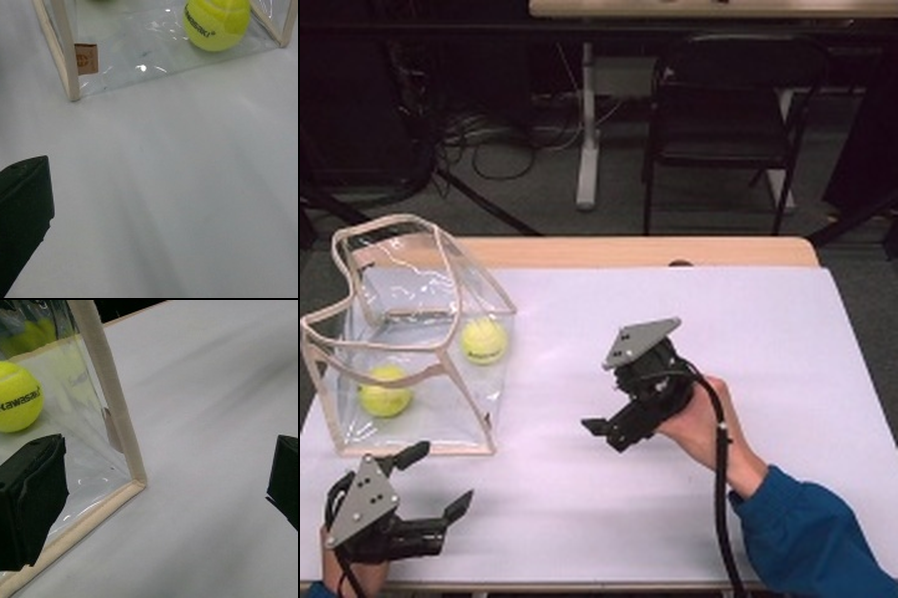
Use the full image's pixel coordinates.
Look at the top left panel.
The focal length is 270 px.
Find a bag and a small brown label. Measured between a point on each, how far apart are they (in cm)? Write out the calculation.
Bag: pixel (65, 56), depth: about 20.7 cm
Small brown label: pixel (86, 59), depth: about 21.7 cm
Offset across the image: about 1.4 cm
Depth offset = 21.7 - 20.7 = 1.0 cm
Straight-line distance = sqrt(offset across the image^2 + depth offset^2) = sqrt(1.4^2 + 1.0^2) = 1.7 cm
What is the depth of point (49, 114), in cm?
24.2
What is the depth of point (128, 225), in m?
0.200
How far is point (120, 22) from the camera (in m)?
0.310
